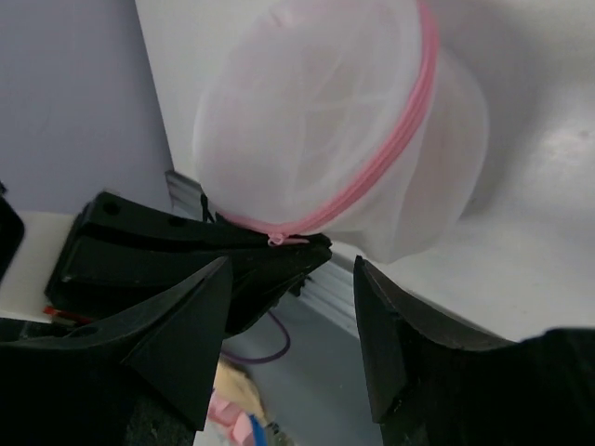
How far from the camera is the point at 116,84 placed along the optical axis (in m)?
0.609

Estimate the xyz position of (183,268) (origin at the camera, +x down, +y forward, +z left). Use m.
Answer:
(0.024, 0.180, 0.060)

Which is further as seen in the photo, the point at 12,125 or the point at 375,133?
the point at 12,125

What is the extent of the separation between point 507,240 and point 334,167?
16.9 cm

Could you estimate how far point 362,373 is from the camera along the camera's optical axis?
470 mm

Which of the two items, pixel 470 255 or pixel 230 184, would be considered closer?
pixel 230 184

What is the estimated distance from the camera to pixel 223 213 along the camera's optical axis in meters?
0.200

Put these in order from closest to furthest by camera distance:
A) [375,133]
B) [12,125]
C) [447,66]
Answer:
[375,133] → [447,66] → [12,125]

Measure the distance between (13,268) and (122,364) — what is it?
0.148m

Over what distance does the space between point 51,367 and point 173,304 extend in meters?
0.047

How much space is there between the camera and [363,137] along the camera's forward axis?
0.161 m

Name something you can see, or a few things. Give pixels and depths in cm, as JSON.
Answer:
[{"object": "laundry bag", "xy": [326, 121], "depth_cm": 17.2}]

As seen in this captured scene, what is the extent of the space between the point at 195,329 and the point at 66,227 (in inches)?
5.13

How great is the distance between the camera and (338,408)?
0.554m

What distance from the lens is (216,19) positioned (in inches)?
16.66

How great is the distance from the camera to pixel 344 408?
0.541m

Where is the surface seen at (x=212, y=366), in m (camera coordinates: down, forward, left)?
(0.047, 0.118, 0.030)

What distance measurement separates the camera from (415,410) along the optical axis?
0.220 ft
